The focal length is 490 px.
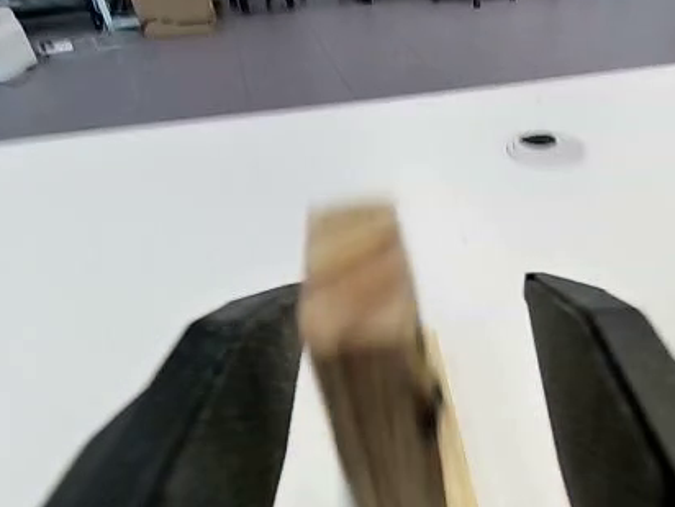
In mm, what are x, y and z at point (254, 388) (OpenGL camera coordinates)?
(-12, -20, -75)

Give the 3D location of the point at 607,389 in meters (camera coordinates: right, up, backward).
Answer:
(0.035, -0.018, -0.061)

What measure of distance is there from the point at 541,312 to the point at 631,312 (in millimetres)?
18

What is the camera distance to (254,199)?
14.82 inches

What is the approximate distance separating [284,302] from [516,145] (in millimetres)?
372

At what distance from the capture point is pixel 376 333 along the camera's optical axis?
0.064 m

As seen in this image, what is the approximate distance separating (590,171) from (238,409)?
38.0 centimetres

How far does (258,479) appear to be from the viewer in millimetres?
74

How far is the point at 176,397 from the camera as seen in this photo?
0.064 m

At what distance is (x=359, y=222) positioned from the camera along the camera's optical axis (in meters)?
0.088

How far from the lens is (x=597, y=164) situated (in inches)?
14.95

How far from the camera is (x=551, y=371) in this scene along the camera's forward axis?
0.266ft

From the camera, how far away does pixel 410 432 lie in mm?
70

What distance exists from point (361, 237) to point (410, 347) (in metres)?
0.025

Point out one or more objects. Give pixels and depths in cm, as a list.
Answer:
- short wooden crossbar (369, 347): 6.3 cm
